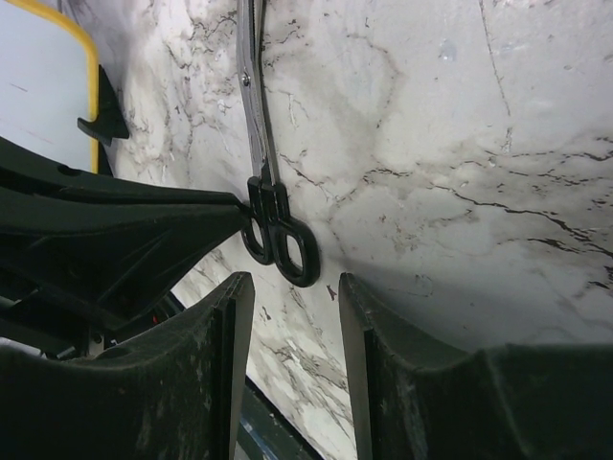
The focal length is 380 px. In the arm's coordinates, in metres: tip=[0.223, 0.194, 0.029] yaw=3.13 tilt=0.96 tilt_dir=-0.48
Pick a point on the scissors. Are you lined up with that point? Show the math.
Scissors: at (269, 203)
Where the gripper would land if lowered straight down: (329, 266)
Offset right in the image: about -0.034 m
Offset up in the image: about 0.019 m
Image right, in the arm's axes = (cos(yaw), sin(yaw)) = (cos(3.13), sin(3.13)) = (-1.000, 0.012)
Image up, in the arm's axes = (-sin(yaw), cos(yaw)) = (-0.012, -1.000)
Move = offset right * image right + offset up * image up = -0.034 * (-1.000, 0.012) + 0.019 * (-0.012, -1.000) = (0.034, -0.019) m
New position = tip + move = (0.223, 0.194) + (0.034, -0.019) = (0.257, 0.175) m
Distance to move = sqrt(0.034^2 + (-0.019)^2) = 0.039 m
Lined up (within 0.02 m)? 0.039 >= 0.02, so no
